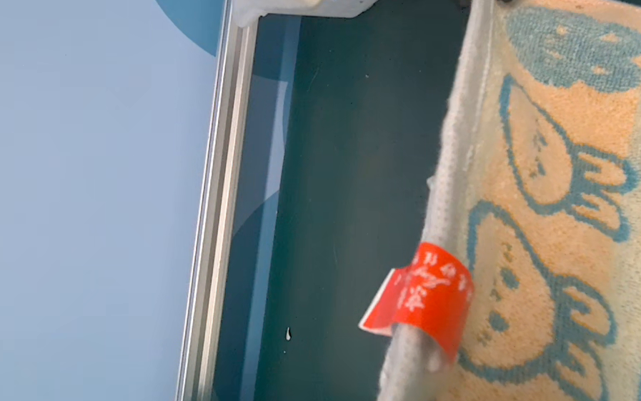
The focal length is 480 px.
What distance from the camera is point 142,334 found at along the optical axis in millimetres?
481

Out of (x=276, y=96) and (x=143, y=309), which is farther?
(x=276, y=96)

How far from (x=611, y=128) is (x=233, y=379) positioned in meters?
0.438

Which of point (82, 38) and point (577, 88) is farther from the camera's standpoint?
point (82, 38)

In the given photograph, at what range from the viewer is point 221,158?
47.1 centimetres

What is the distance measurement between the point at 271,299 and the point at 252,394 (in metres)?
0.099

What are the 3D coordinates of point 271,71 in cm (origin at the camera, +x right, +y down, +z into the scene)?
(-4.9, -12.7, 52.5)

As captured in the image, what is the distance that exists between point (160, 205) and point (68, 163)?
0.083 metres

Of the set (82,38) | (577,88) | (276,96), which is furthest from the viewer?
(276,96)

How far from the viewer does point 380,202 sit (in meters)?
0.376

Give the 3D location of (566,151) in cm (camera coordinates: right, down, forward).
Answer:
(10.3, -1.8, 18.9)

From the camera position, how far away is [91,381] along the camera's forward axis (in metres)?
0.461

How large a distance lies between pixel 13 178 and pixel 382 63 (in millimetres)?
320

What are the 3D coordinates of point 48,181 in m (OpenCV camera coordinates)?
(-0.230, -0.015, 0.444)

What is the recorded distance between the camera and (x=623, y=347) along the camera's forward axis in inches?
6.77

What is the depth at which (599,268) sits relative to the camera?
18.1 centimetres

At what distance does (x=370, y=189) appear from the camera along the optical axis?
39.0 centimetres

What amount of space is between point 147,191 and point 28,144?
99 millimetres

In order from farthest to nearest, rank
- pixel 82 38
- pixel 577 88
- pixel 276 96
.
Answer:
pixel 276 96 → pixel 82 38 → pixel 577 88

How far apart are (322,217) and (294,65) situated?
0.181m

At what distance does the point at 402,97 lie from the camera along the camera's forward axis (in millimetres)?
369

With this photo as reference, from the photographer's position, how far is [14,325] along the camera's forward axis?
433 mm

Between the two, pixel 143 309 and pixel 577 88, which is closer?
pixel 577 88
